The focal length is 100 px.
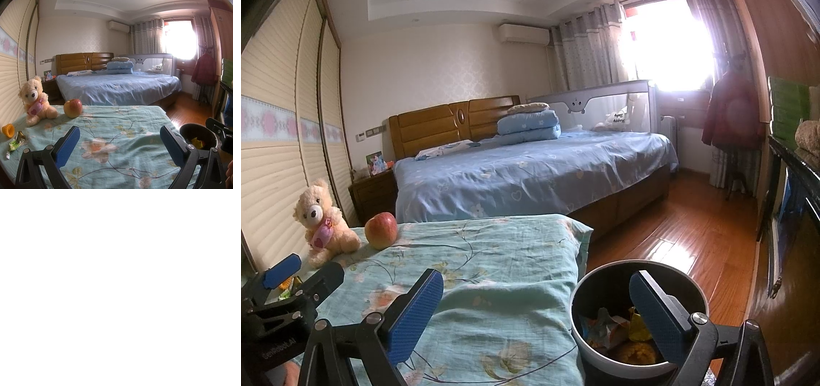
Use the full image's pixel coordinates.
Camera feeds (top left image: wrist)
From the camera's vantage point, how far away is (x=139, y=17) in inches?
89.71

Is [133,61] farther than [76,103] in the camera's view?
Yes

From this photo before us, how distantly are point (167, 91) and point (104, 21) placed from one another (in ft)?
9.588

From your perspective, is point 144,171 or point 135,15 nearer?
point 144,171

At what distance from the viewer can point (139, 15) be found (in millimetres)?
2243

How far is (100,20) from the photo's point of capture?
243.6 centimetres

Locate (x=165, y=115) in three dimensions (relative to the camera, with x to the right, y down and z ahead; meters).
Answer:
(0.227, 0.097, 0.407)

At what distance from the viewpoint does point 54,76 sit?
196.0 centimetres

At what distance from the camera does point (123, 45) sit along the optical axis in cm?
319.3

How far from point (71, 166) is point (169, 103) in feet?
5.203

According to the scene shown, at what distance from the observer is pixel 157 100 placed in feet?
3.610

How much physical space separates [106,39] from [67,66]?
149.2 centimetres

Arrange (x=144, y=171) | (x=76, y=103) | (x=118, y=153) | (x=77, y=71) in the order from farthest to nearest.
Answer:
(x=77, y=71), (x=76, y=103), (x=118, y=153), (x=144, y=171)

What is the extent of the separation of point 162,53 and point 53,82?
2405 millimetres

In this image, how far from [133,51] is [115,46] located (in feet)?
2.180

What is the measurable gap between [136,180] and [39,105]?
1.474 feet

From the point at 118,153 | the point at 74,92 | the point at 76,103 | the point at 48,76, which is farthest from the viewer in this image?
the point at 48,76

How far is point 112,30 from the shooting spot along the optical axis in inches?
109.75

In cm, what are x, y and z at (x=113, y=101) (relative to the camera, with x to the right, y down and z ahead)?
(-1.8, 4.6, 66.9)

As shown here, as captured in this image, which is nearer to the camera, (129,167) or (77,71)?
(129,167)

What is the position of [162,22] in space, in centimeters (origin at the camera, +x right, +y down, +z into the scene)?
(129.3, -214.3, 204.8)

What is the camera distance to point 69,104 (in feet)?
1.282

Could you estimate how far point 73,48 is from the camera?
223.5 centimetres
